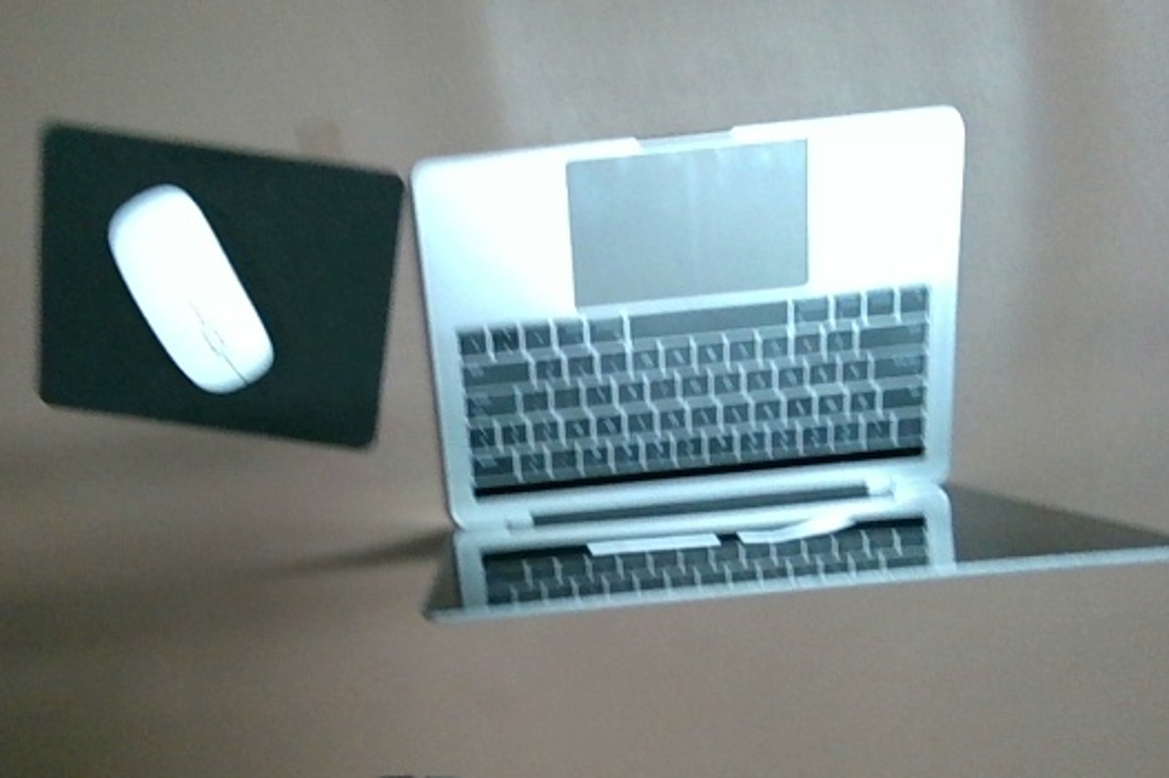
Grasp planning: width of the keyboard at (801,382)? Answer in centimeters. approx. 9.7 centimeters
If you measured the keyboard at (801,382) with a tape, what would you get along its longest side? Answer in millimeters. approx. 271 millimeters
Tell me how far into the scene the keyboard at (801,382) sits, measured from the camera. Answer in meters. approx. 0.504 meters
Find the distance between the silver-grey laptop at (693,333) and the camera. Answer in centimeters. approx. 49.7 centimeters
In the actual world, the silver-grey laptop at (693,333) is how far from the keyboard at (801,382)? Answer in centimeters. approx. 7.2 centimeters
